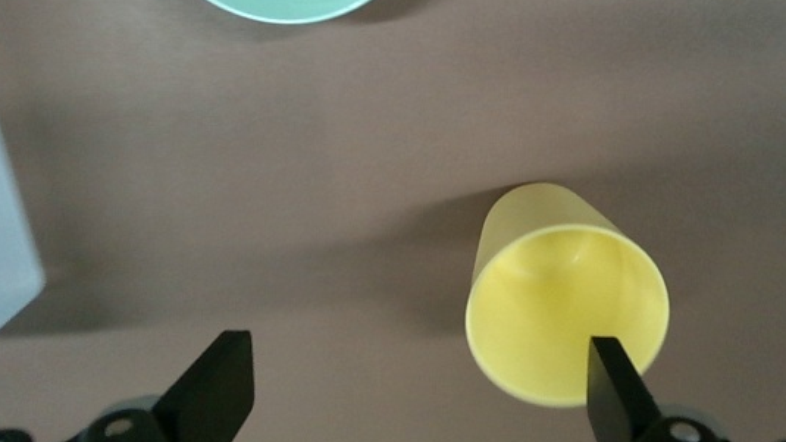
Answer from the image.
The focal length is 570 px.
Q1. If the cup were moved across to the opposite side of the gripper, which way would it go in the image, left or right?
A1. left

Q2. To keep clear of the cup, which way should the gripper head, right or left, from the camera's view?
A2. left

